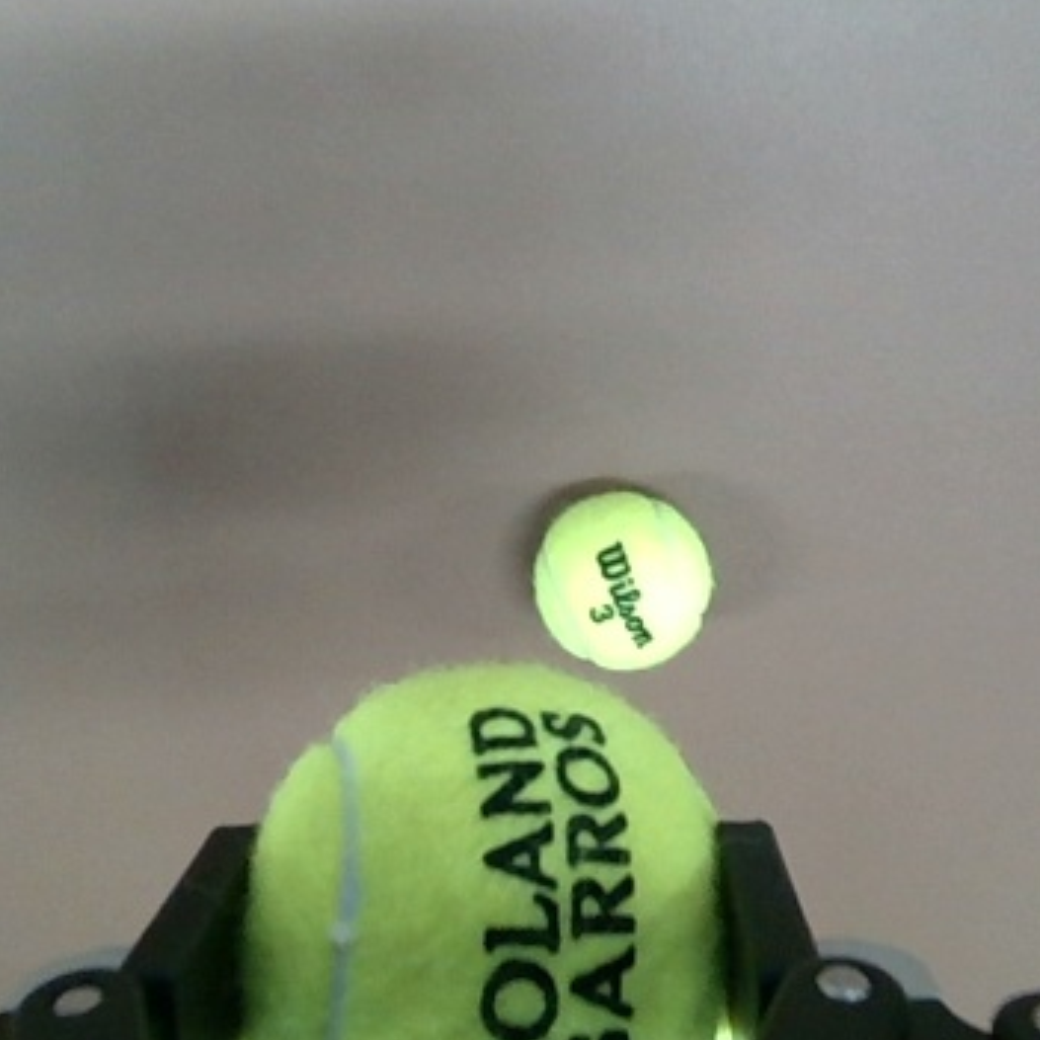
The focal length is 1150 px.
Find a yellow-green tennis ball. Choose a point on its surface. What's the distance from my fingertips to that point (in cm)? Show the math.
Where the fingertips would meet: at (491, 869), depth ≈ 16.4 cm
Yellow-green tennis ball: at (484, 937), depth ≈ 11.5 cm
Ahead = object depth − fingertip depth = 11.5 − 16.4 = -4.9 cm
Right of the fingertips ≈ 0.3 cm
Down from the fingertips ≈ -1.1 cm
Distance = √(ahead² + right² + down²) = √((-4.9)² + 0.3² + (-1.1)²) = 5.0 cm
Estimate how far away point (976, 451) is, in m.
0.465
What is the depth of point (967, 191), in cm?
42.5
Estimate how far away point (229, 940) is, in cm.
13.5
